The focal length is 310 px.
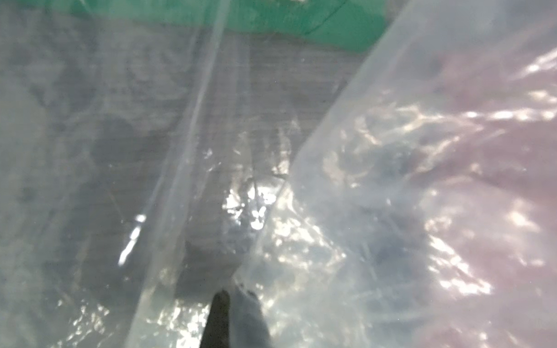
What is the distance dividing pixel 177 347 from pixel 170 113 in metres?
0.085

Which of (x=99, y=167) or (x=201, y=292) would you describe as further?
(x=201, y=292)

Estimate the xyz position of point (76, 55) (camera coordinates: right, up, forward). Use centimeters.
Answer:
(-6.8, 3.8, 9.1)

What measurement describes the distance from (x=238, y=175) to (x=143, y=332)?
6.8 cm

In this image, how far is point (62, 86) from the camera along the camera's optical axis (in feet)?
0.300

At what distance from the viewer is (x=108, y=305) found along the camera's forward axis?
0.362 ft

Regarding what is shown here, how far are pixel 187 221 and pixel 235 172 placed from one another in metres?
0.025

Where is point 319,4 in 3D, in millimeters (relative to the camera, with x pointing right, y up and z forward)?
(13, 54, 104)

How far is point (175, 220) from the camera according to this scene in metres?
0.114

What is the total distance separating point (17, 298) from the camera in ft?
0.325

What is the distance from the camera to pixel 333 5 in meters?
0.106

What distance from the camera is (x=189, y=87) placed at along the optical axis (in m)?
0.104

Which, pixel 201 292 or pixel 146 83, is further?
pixel 201 292

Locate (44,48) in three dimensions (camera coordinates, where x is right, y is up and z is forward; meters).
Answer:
(-0.079, 0.039, 0.087)

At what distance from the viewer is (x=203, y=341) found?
0.075m

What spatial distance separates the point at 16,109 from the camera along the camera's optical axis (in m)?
0.089

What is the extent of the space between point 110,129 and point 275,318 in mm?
93

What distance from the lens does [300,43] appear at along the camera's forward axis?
108 mm

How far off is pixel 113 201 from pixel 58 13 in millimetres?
64

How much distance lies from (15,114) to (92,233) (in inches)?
1.86
